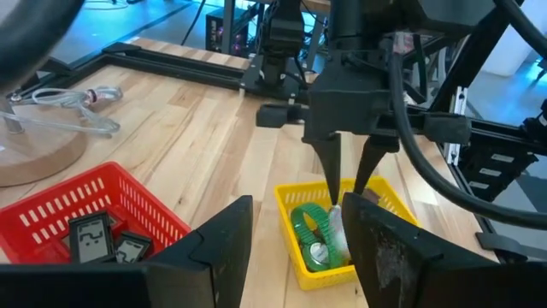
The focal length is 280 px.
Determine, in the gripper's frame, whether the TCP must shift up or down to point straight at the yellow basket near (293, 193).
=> down
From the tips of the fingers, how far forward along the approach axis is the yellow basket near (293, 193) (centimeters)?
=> 19.8
